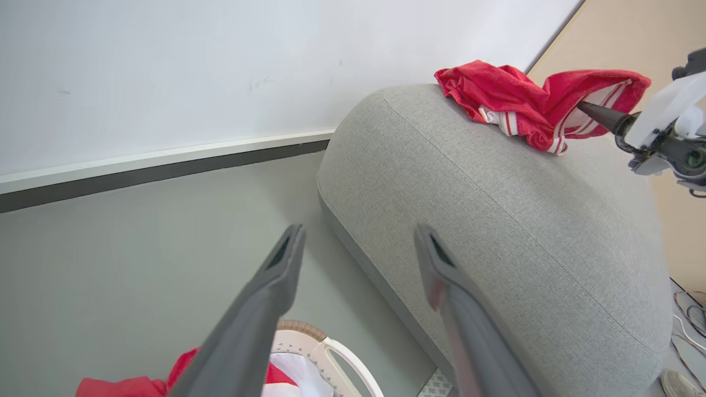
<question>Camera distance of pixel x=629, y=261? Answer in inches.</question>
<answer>12.9</answer>
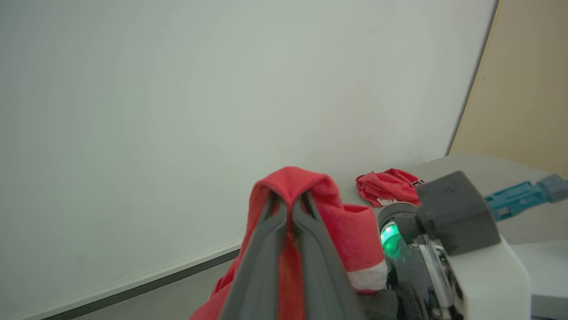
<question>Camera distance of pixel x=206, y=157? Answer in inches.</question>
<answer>25.8</answer>
